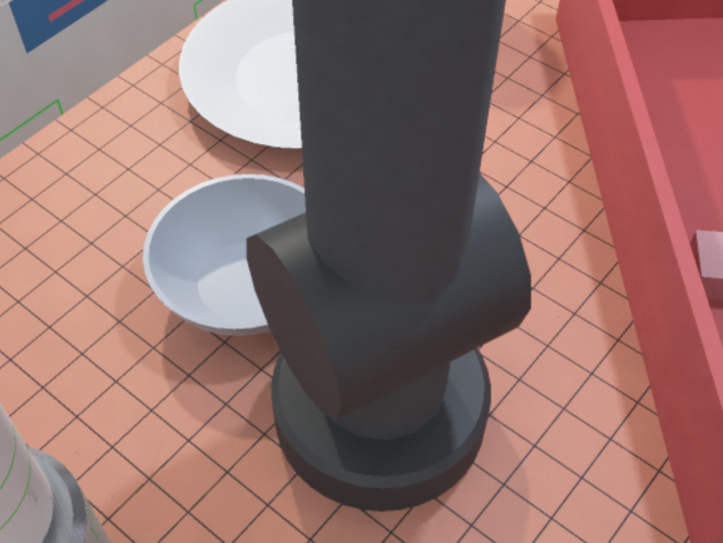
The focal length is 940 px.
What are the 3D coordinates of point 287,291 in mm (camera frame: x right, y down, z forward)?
(-29, 8, 366)

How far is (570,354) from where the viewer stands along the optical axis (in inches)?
20.32

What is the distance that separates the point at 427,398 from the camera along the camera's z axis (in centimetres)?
43.0

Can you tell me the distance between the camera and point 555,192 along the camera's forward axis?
1.927ft

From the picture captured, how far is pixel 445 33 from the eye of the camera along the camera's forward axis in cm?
26.0

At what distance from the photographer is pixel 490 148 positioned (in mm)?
610

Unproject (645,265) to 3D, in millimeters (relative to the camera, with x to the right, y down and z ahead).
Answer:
(151, -3, 506)

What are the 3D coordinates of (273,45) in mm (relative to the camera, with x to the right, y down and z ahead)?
(-62, -158, 665)

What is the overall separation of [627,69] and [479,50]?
29.7cm

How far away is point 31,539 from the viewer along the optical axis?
324 millimetres

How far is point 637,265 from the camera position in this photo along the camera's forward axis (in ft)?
1.708

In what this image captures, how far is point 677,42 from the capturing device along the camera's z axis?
0.669 m

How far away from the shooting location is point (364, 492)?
0.440 metres

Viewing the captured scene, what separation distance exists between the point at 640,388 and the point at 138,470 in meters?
0.266
